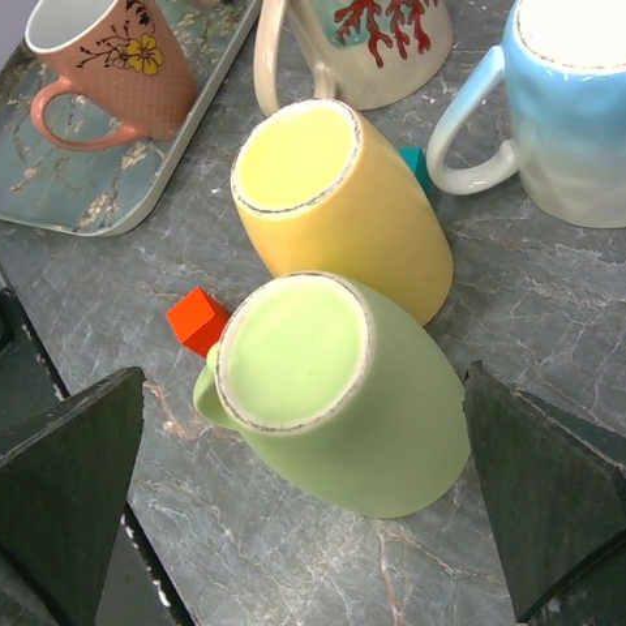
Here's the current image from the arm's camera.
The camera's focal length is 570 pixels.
Operator: I'm about to grab the green mug at <329, 378>. How wide is it? A rough figure will do. Reply in plain English.
Robot: 3 inches
Operator: Next, the distance between the cream mug at <374, 44> and the green mug at <329, 378>. A rough figure will do. Reply in plain English.
Robot: I get 9 inches.
Operator: Which is farther away in this picture, the green mug at <329, 378> or the tray? Reply in plain English.
Robot: Farther: the tray
Operator: Which of the cream mug at <374, 44> or the yellow mug at <337, 214> is the shorter distance from the camera? Reply in plain English.
Robot: The yellow mug is nearer the lens.
